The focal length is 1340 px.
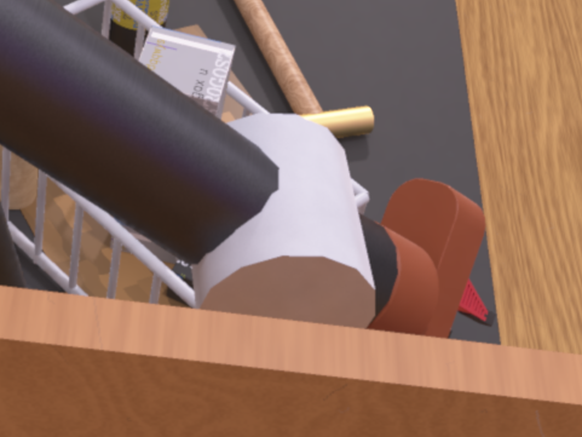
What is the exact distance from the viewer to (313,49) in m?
1.391

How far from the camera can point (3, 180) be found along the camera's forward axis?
43.23 inches

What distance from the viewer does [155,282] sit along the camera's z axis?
3.279 feet

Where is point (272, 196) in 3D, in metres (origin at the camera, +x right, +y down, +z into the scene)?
(-0.010, -0.011, 0.704)

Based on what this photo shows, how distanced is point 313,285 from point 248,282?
3.5cm

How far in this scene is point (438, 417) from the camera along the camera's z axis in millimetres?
423

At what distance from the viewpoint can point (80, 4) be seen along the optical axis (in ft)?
3.868

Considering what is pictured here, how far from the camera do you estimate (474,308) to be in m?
0.894

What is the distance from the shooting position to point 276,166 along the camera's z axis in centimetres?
71.8

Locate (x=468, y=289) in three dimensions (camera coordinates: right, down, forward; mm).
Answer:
(117, 47, 881)

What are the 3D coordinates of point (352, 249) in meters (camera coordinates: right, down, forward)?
(0.032, 0.017, 0.700)

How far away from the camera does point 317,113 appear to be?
4.205 feet

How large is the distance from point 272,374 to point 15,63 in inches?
11.09

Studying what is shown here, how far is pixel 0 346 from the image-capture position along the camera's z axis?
1.304 feet
